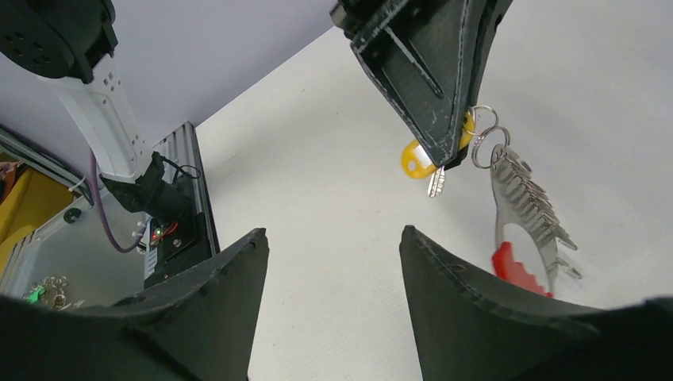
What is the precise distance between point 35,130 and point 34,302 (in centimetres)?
36.6

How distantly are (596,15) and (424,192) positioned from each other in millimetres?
349

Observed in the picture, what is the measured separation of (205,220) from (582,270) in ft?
1.731

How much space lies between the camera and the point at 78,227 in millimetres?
794

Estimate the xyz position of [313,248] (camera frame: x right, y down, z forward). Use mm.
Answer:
(-31, 73, 451)

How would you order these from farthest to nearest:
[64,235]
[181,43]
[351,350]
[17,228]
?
[17,228], [64,235], [181,43], [351,350]

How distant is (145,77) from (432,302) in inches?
33.13

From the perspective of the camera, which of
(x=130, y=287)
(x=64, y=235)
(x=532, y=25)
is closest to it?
(x=532, y=25)

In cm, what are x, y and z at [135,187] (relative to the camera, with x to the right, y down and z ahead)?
(-32.2, -0.9, 54.3)

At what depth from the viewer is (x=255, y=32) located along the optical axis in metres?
0.776

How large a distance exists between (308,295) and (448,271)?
1.121ft

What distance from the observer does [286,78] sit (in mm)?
755

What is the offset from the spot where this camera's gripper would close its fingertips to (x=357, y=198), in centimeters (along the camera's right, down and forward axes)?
(2.9, -1.0, 31.6)

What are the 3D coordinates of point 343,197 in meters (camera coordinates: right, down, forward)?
(0.009, 0.005, 0.479)

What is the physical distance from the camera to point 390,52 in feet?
0.635

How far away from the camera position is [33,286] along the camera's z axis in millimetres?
731

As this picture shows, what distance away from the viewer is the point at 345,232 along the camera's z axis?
44.2 centimetres

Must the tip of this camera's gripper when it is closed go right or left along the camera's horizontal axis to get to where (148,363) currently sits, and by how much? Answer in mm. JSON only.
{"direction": "left", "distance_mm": 30}

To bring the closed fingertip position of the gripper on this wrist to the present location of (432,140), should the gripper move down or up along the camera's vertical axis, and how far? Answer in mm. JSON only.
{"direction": "up", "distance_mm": 47}

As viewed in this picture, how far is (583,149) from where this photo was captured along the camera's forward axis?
1.197 ft

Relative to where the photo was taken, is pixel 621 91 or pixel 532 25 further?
pixel 532 25

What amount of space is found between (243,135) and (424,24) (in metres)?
0.568

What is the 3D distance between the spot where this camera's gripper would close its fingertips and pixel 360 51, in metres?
0.109

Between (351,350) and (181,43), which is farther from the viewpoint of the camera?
(181,43)

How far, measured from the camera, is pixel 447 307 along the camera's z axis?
8.7 centimetres

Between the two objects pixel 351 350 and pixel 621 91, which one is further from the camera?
pixel 621 91

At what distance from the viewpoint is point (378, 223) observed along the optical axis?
1.404ft
